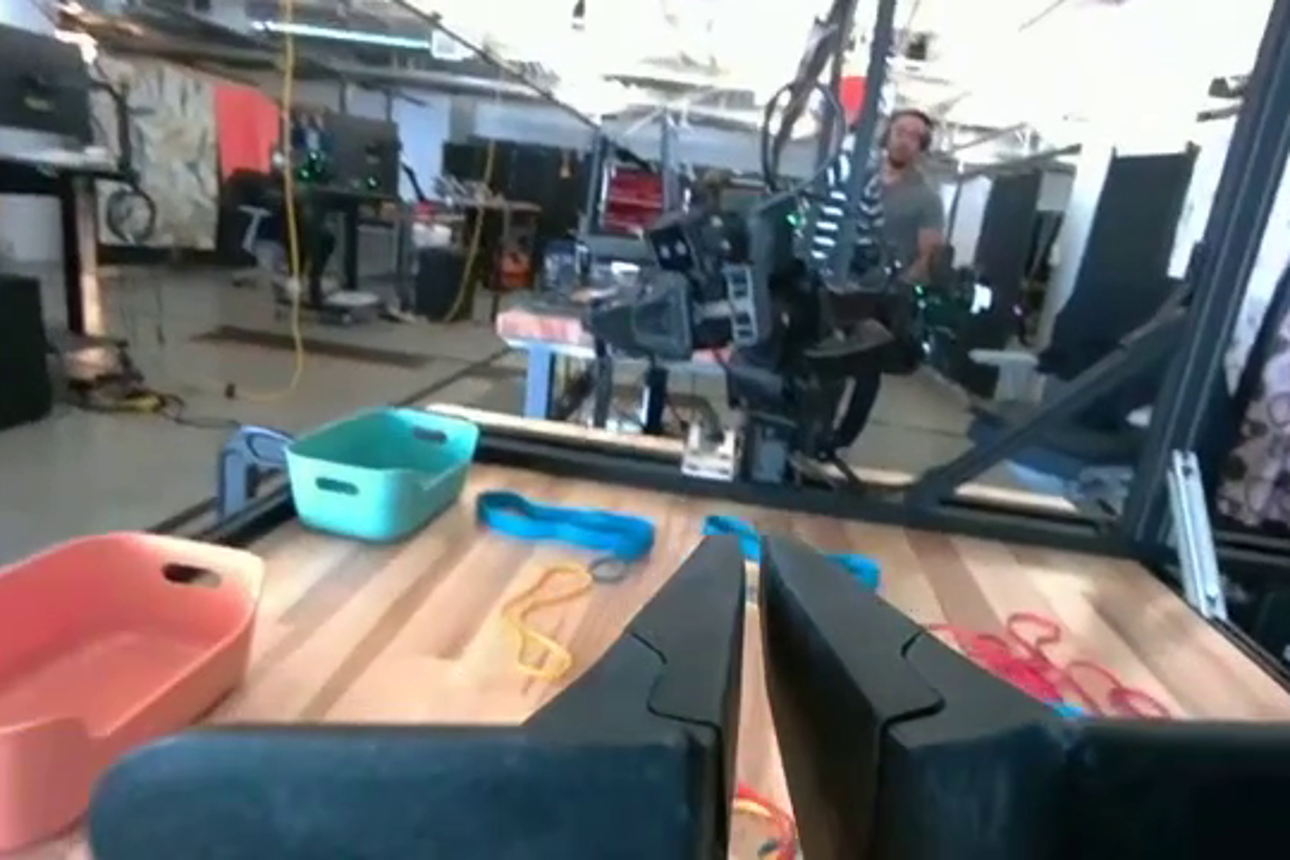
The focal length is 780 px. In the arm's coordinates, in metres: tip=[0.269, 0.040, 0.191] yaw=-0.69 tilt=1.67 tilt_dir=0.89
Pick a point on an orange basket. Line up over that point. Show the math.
Orange basket: at (84, 648)
Spot straight below the gripper: below the picture
Gap right in the picture ≈ -0.297 m
Gap up in the picture ≈ 0.249 m
Picture right, in the arm's axes = (cos(yaw), sin(yaw)) = (cos(-0.69), sin(-0.69)) = (0.771, -0.637)
Picture up, in the arm's axes = (-sin(yaw), cos(yaw)) = (0.637, 0.771)
Move = gap right · picture right + gap up · picture up = -0.297 · (0.771, -0.637) + 0.249 · (0.637, 0.771) = (-0.070, 0.381) m
Target = tip + move = (0.269, 0.040) + (-0.070, 0.381) = (0.199, 0.421) m
Length of the move = √((-0.070)² + 0.381²) = 0.387 m
Lined up already (within 0.02 m)? 0.387 ≥ 0.02, so no
